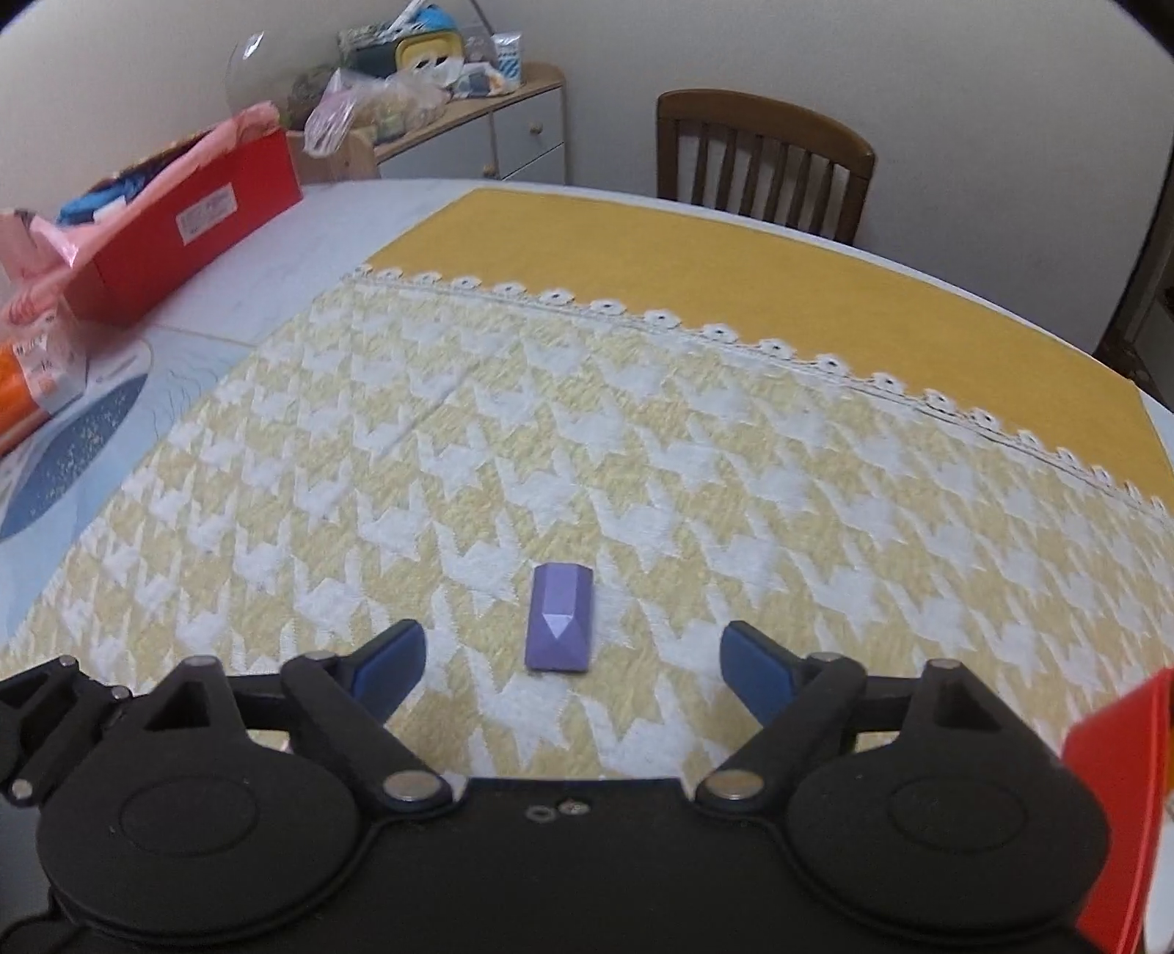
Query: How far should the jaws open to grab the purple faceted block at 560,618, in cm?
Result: 2.1 centimeters.
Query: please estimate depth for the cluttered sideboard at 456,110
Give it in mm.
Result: 702 millimeters.
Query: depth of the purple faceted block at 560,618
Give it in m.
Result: 0.183 meters.
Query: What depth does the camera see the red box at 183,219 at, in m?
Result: 0.399 meters.
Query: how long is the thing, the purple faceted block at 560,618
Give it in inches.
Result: 1.5 inches.
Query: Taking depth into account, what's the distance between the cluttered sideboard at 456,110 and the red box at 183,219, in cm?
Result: 50.2 centimeters.
